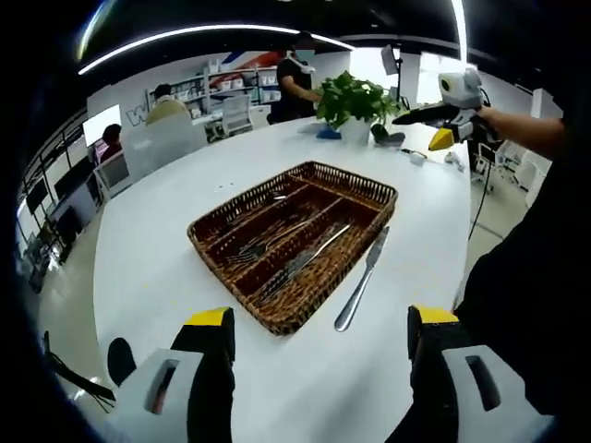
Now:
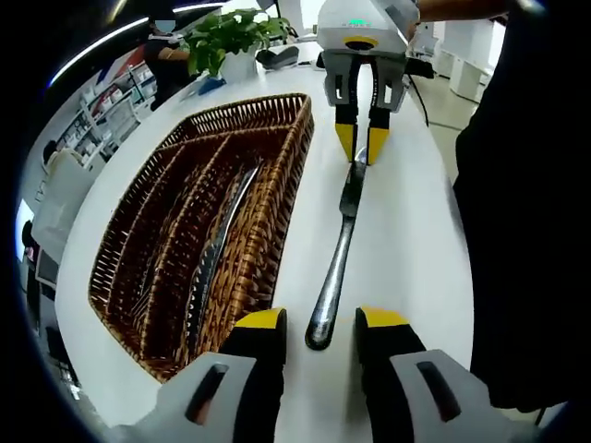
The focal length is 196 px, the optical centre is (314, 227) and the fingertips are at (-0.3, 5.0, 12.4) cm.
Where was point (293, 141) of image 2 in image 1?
[378, 220]
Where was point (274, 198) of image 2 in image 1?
[355, 248]
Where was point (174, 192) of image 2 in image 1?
[289, 210]
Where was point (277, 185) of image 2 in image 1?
[360, 242]
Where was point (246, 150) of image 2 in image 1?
[346, 211]
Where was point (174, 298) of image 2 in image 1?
[268, 267]
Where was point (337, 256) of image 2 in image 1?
[360, 286]
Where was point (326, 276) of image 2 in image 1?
[352, 295]
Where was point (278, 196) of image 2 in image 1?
[357, 247]
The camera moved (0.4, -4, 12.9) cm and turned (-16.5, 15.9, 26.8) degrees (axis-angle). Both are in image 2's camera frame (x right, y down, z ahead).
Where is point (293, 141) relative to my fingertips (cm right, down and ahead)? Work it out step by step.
In image 1: (378, 220)
Lens distortion: small
Without the rotation = (378, 220) rotated by (16.5, -15.9, -26.8) degrees = (302, 148)
Parallax in x = 302 - 293 = 9 px, too small to triangulate
Depth by eye ≈ 17.5 cm
Right of the camera ≈ -2.0 cm
Down from the camera ≈ -8.3 cm
From the fingertips = (right, down, depth) - fingertips = (-2.0, -8.3, 17.5) - (-0.3, 5.0, 12.4) = (-1.7, -13.3, 5.1) cm
Is that point where the fingertips would close? no
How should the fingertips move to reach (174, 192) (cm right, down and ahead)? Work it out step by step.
In image 1: (289, 210)
Lens distortion: too large to triangulate
Depth by eye ≈ 20.8 cm
Right of the camera ≈ -18.7 cm
Down from the camera ≈ -4.7 cm
From the fingertips = (right, down, depth) - fingertips = (-18.7, -4.7, 20.8) - (-0.3, 5.0, 12.4) = (-18.4, -9.7, 8.4) cm
Is that point where the fingertips would close? no
